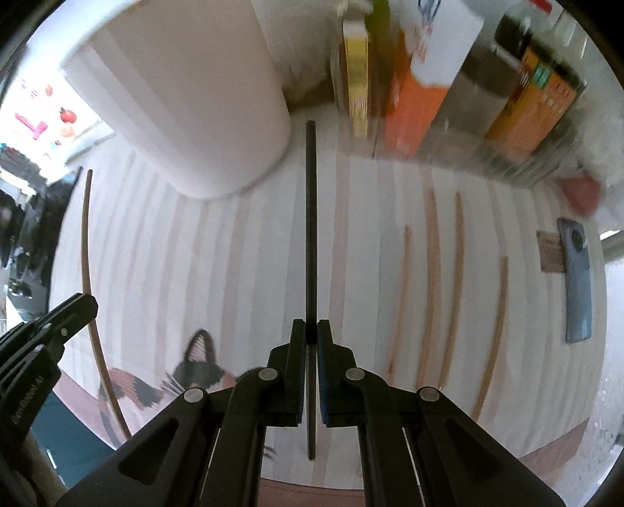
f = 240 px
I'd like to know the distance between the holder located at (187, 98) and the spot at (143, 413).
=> ~30.7 cm
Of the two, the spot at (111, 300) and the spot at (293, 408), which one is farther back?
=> The spot at (111, 300)
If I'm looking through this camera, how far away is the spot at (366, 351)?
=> ~16.9 cm
